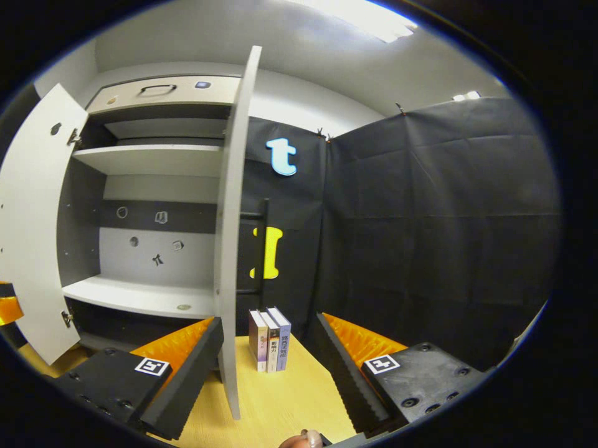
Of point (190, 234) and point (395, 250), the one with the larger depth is point (395, 250).
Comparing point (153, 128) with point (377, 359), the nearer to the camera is point (377, 359).
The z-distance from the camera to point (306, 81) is 164.9 cm.
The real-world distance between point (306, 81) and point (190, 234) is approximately 216.3 cm.
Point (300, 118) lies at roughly 140.0 cm from the camera.
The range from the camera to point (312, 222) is 119.1 cm.
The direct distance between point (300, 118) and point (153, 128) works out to 121.0 cm.
